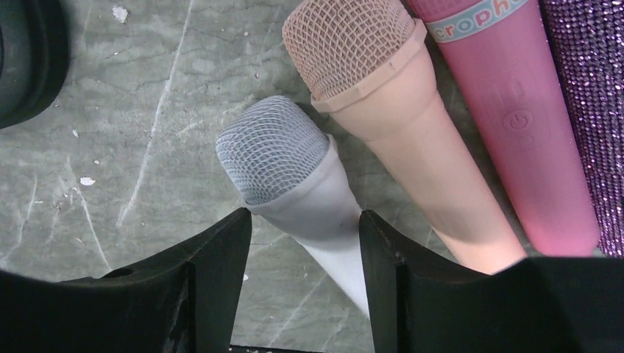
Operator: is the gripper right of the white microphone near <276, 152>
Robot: yes
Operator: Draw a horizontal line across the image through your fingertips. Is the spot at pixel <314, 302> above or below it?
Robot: below
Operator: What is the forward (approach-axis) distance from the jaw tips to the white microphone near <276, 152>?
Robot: 0.5cm
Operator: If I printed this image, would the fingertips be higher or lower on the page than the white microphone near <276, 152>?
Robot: lower
